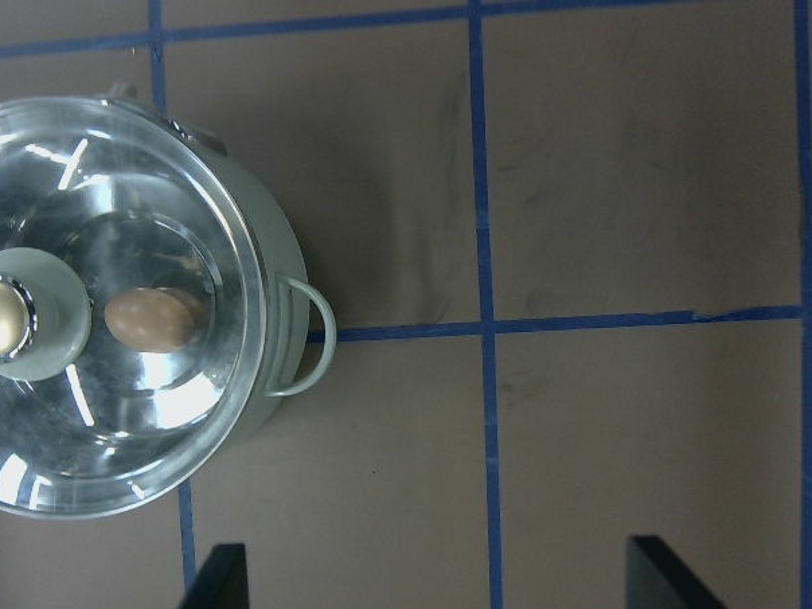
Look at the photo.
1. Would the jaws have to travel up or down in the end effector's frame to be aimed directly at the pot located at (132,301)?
up
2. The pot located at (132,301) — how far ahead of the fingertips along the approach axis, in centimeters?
24.1 cm
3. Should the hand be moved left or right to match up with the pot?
left
